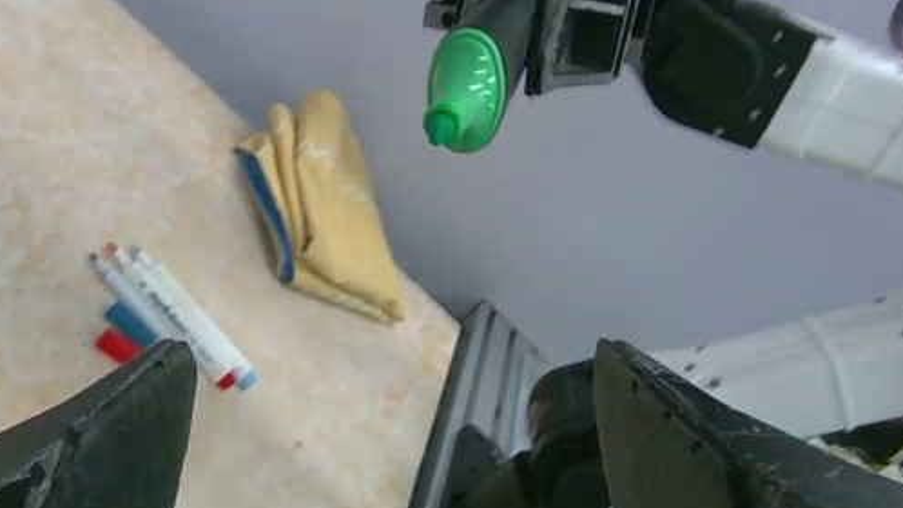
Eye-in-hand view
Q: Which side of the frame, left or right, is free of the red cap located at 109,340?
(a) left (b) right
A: b
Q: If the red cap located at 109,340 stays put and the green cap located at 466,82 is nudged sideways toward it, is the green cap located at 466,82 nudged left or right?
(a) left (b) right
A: a
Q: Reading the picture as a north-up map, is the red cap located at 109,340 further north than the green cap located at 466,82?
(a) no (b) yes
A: a
